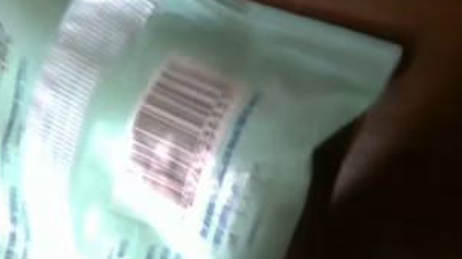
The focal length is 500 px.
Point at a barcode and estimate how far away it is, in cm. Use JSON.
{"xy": [182, 110], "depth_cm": 8.1}
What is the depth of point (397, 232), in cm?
8.9
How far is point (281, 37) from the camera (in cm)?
8.5
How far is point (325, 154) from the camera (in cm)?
9.1
